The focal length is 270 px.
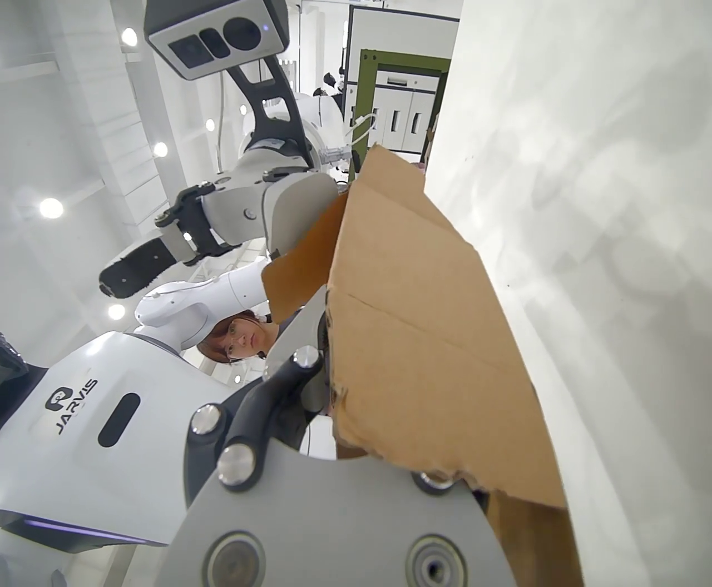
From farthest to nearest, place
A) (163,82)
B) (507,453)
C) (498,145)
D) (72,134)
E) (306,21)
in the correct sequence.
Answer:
1. (306,21)
2. (163,82)
3. (72,134)
4. (498,145)
5. (507,453)

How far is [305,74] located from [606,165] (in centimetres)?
621.7

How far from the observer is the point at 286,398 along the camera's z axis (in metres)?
0.074

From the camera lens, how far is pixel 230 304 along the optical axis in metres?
0.518

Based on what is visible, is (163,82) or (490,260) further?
(163,82)

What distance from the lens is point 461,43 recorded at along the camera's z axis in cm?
38.5

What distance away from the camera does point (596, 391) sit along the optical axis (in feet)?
0.494

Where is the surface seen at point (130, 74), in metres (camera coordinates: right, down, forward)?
(-3.086, -2.812, 3.391)

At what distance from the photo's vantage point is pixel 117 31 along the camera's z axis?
298.8 cm

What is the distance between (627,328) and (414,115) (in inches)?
60.18

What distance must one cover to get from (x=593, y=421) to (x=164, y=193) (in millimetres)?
5356

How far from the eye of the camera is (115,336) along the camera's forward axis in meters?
0.410

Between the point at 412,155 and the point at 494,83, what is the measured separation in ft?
4.589

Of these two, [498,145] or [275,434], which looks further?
[498,145]

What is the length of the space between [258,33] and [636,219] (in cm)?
22.1

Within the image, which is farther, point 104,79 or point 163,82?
point 163,82

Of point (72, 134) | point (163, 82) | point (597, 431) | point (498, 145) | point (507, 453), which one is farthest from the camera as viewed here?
point (163, 82)

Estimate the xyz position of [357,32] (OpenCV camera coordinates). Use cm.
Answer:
(2.6, -110.8, 115.0)

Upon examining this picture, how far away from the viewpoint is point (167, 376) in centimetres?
38.5

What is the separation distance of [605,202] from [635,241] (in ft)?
0.111

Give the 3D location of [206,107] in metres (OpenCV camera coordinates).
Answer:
(-2.460, -2.850, 4.316)

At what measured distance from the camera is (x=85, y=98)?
9.097 ft

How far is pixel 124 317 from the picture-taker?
376.4cm
